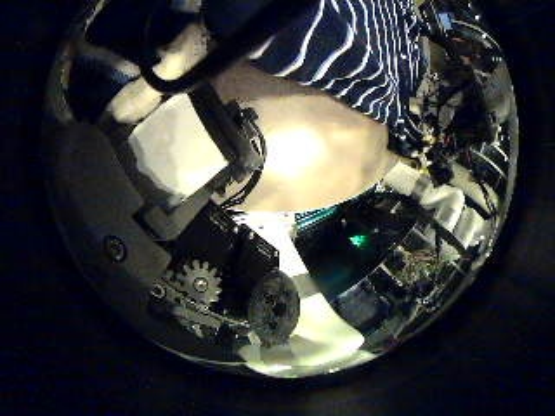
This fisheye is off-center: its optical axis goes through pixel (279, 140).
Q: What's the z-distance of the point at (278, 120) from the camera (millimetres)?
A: around 120 mm
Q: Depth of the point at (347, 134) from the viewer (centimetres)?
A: around 15.9 cm
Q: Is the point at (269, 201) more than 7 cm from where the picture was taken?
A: yes
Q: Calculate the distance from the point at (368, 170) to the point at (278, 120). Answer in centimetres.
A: around 20.4 cm
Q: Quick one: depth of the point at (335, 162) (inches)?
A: around 6.6 in
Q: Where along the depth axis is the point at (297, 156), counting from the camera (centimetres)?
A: around 14.1 cm
